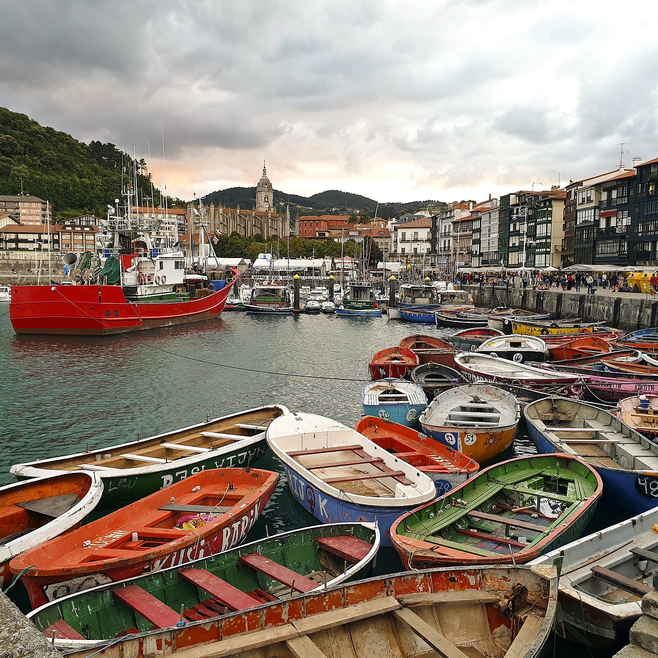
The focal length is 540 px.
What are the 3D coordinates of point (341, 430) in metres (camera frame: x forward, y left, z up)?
(13.16, -0.29, -2.46)

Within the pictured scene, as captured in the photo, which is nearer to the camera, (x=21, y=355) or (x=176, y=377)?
(x=176, y=377)

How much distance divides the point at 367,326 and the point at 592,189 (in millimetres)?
38437

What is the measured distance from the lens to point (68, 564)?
7762 millimetres

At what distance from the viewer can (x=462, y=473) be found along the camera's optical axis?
36.3ft

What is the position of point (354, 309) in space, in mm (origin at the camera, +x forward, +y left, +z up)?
(58531, -2810, 2086)

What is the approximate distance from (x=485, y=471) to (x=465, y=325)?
37287 mm

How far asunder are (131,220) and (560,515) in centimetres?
4413

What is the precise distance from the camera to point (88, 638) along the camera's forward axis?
655cm

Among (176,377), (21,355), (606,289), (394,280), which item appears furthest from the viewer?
(394,280)

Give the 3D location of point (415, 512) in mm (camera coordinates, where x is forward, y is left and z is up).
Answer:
(9109, -1459, -3096)

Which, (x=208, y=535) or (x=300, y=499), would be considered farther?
(x=300, y=499)

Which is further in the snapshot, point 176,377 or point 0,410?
point 176,377

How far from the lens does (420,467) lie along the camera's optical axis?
455 inches

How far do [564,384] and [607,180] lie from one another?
183 feet

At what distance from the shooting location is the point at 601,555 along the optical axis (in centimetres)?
787

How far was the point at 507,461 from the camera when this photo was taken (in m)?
11.6

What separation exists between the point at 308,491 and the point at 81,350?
93.5 feet

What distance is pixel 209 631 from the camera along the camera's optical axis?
5719 mm

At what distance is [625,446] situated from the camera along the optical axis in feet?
42.3

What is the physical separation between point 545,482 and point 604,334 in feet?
72.7

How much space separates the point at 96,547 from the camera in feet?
27.8

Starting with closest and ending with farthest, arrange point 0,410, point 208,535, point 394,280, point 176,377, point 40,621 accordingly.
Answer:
1. point 40,621
2. point 208,535
3. point 0,410
4. point 176,377
5. point 394,280
